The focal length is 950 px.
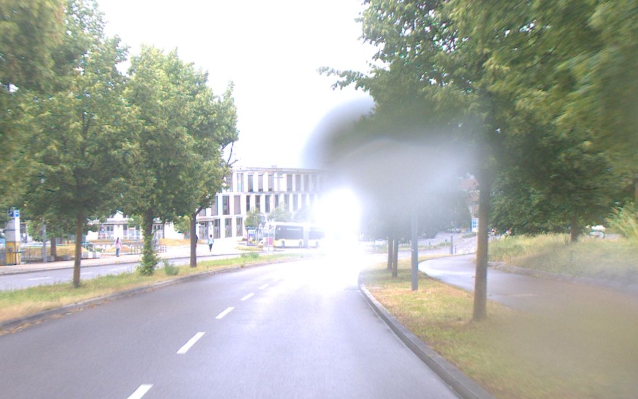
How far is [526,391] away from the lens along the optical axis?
8.96 m

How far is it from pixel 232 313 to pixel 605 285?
439 inches

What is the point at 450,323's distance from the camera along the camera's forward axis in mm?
15814

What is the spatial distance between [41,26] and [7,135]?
4.39 metres

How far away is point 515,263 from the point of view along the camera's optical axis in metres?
40.3

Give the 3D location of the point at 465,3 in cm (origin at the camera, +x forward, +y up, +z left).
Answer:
(957, 184, -145)

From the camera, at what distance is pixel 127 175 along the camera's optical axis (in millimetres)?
25770

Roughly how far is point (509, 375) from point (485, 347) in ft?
8.86

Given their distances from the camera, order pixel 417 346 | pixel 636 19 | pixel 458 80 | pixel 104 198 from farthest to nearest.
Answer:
pixel 104 198 > pixel 458 80 > pixel 417 346 > pixel 636 19

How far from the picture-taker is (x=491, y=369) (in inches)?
412

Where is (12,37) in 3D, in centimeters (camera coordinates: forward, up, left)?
(1311, 212, 422)

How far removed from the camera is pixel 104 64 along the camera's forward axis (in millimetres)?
24903

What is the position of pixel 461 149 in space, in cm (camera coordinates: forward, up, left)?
(1342, 66, -198)

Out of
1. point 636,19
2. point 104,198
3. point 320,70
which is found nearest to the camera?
point 636,19

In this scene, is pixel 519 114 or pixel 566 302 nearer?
pixel 519 114

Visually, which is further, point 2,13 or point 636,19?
point 2,13

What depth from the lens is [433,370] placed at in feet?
37.7

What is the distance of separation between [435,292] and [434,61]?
1089cm

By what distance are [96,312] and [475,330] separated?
27.8ft

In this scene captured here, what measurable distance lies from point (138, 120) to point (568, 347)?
15.1 m

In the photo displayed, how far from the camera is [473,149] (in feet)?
44.2

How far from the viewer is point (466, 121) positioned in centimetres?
1337
